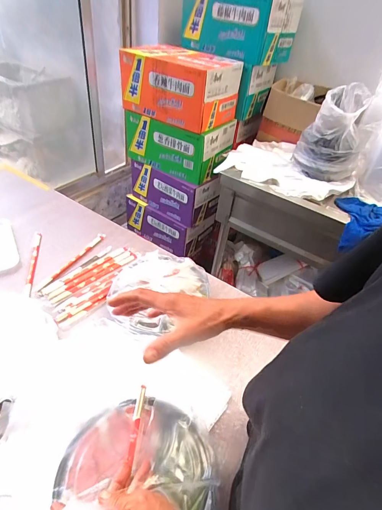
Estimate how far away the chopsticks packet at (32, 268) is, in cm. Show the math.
Edge pixels: (38, 233), (26, 296)
Physical size ≈ 16.3 cm
Apparent size = √((38 - 26)² + (296 - 233)²) = 64 px
Focal length ≈ 300 px
Depth = focal length × physical size / apparent size = 300 × 16.3 / 64 = 76.4 cm
